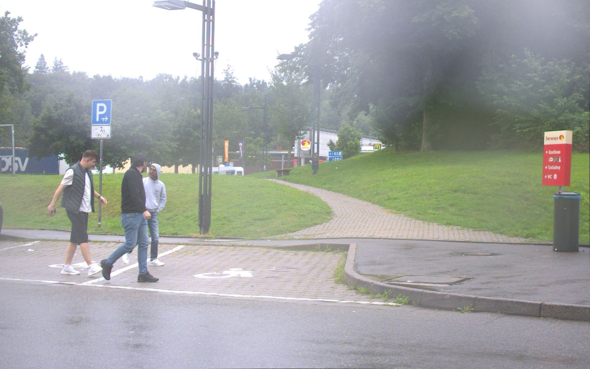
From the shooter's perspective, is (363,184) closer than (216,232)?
No

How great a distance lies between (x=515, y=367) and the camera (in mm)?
8206

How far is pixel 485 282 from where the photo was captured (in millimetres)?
12960

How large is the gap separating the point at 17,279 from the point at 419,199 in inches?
604

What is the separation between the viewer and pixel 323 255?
61.3 feet

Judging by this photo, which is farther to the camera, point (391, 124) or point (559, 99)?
point (391, 124)

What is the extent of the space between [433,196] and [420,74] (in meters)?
20.7

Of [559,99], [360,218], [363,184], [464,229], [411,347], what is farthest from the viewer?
[559,99]

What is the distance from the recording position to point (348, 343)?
9.38 metres

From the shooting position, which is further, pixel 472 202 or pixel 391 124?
pixel 391 124

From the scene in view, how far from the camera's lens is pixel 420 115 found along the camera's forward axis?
49.4 m

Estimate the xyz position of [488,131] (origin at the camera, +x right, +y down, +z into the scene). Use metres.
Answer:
(9.08, -2.28, 48.96)

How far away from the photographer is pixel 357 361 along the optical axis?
27.5ft

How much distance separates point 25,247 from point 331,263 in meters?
7.22

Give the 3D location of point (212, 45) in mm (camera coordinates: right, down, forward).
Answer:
(-1770, -2951, 23110)

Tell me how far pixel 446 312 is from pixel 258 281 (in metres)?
4.05

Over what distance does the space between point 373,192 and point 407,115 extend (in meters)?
16.2

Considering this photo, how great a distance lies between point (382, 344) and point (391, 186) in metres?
25.1

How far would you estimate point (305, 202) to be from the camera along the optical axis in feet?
88.6

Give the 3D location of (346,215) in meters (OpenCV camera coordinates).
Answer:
(1.31, 0.84, 25.72)

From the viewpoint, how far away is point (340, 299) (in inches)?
501

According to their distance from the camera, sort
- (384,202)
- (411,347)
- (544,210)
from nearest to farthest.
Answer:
(411,347) → (544,210) → (384,202)

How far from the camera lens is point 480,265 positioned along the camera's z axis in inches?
598
